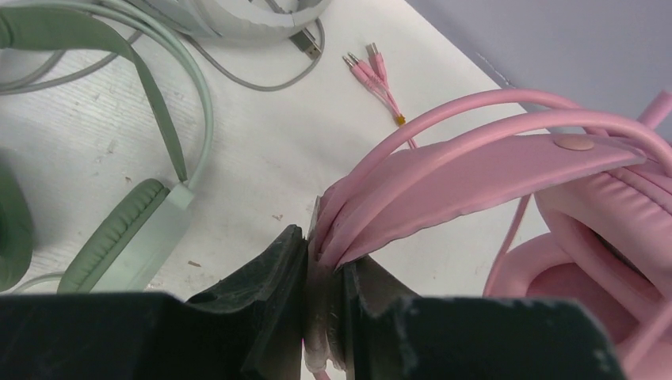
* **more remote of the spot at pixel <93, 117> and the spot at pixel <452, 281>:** The spot at pixel <452, 281>.
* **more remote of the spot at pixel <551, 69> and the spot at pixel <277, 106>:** The spot at pixel <551, 69>.
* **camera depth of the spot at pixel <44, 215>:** 0.274 meters.
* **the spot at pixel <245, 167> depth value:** 0.337 meters.
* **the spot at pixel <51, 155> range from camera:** 0.270 meters.
